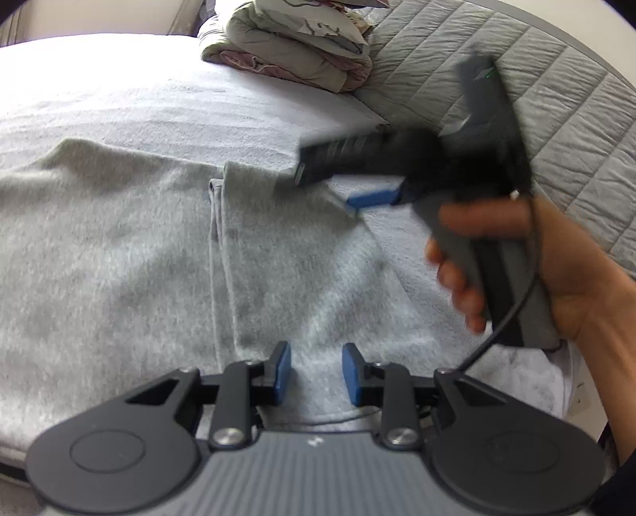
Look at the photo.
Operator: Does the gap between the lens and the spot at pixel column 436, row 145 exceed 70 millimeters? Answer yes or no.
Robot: yes
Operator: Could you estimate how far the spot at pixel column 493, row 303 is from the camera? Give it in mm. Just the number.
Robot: 150
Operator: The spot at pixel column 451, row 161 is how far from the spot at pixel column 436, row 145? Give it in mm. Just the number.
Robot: 12
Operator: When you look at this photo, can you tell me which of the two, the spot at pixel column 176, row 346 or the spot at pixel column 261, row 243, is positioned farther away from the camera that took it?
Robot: spot at pixel column 261, row 243
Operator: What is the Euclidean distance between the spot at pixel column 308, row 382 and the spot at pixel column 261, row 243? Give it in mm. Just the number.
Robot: 107
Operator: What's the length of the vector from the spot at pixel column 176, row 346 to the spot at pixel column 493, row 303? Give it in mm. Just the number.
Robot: 177
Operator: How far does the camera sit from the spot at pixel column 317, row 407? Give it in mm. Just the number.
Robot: 145
